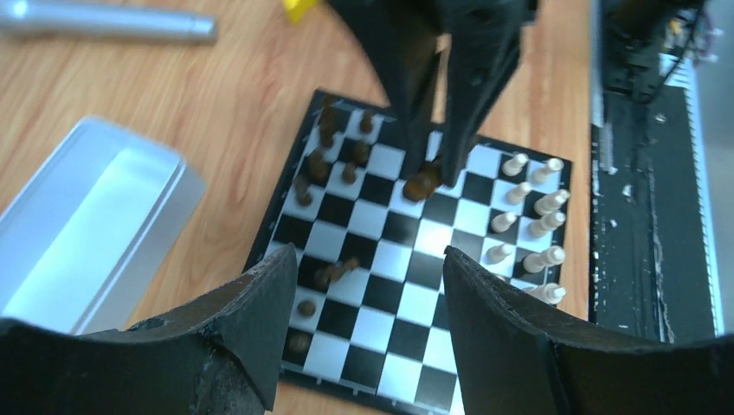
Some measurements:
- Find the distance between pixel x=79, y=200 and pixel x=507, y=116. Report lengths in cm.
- roughly 44.8 centimeters
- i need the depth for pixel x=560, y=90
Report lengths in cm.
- Pixel x=560, y=90 sits about 44.0 centimeters away.
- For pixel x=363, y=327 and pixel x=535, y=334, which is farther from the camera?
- It would be pixel x=363, y=327.
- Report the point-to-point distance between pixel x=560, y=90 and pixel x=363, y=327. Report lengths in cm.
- About 35.4 centimeters apart.
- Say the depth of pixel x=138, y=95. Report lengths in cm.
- The depth is 39.8 centimeters.
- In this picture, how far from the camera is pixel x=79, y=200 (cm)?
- 35.2 centimeters.
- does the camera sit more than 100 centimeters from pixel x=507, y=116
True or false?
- False
